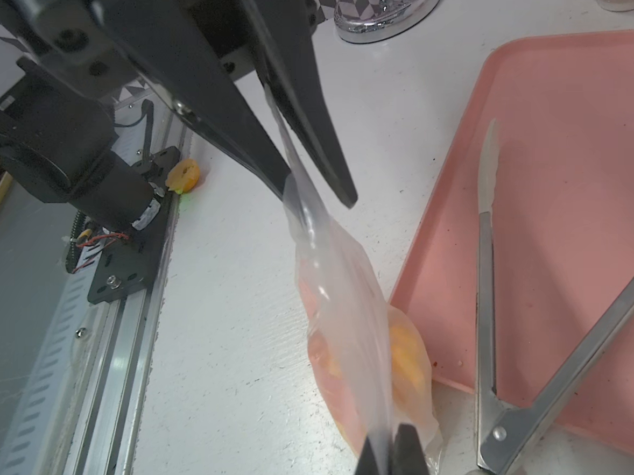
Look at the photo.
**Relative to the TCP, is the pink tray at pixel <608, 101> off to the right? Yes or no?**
Yes

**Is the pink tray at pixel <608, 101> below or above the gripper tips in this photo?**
Above

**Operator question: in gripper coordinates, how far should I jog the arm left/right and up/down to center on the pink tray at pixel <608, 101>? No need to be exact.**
7 in right, then 2 in up

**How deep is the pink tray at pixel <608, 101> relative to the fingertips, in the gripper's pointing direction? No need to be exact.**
About 10 in

